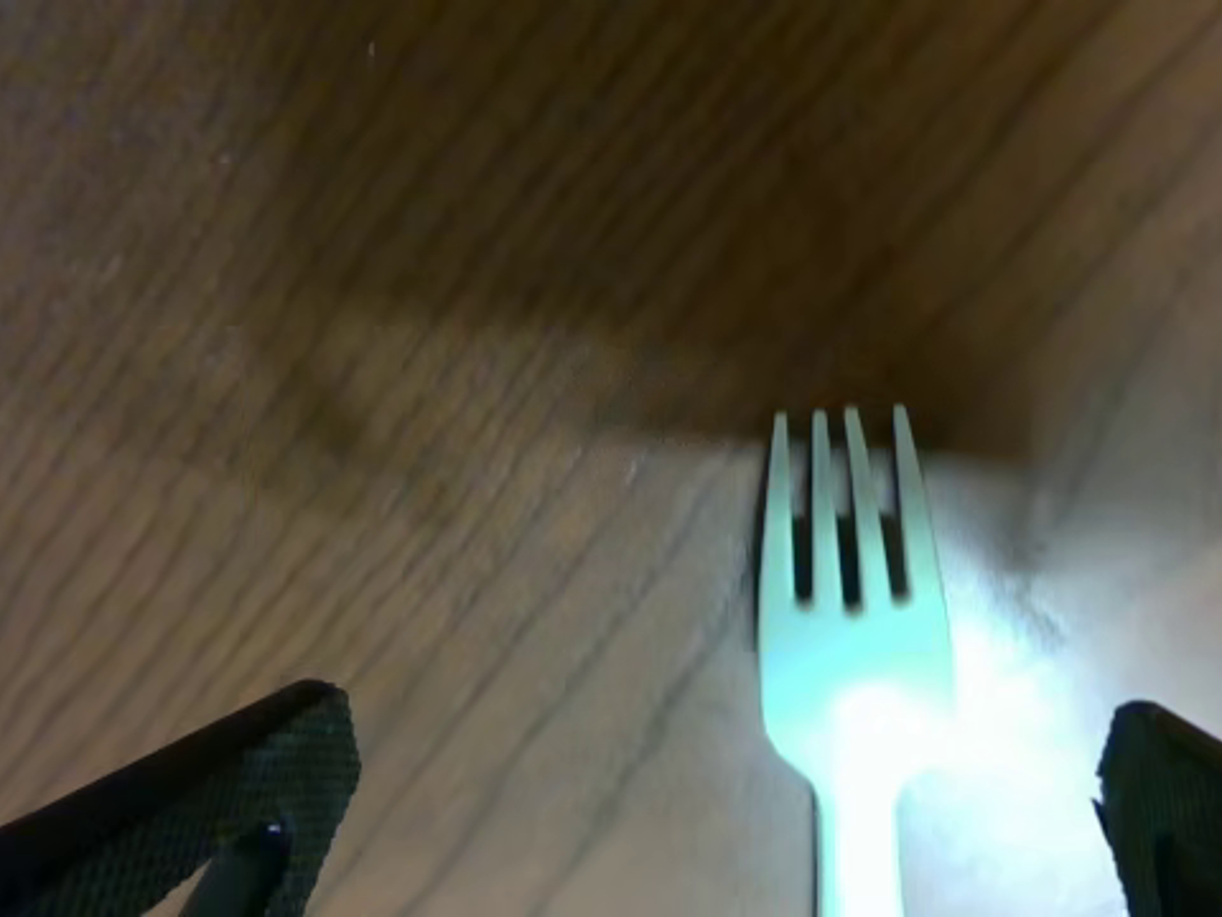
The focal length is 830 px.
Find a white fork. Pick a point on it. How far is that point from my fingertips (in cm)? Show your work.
Where the fingertips would meet: at (718, 758), depth ≈ 9.5 cm
White fork: at (856, 661), depth ≈ 10.5 cm
Forward = object depth − fingertip depth = 10.5 − 9.5 = 1.0 cm
Right of the fingertips ≈ 1.8 cm
Down from the fingertips ≈ -0.9 cm
Total distance = √(forward² + right² + down²) = √(1.0² + 1.8² + (-0.9)²) = 2.2 cm
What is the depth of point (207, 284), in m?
0.109
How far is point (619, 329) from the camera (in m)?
0.106
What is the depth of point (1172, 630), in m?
0.114
